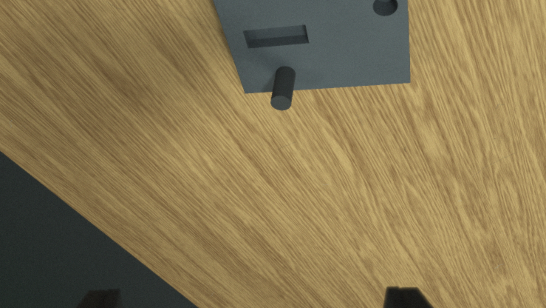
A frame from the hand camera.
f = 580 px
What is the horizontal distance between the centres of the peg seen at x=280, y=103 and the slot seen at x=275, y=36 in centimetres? 3
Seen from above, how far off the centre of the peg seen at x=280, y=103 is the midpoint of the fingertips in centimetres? 17
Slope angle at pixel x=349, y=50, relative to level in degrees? 0
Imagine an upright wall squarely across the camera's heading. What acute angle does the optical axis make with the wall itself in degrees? 52
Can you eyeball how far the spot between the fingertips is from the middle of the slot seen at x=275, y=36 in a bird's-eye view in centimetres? 14
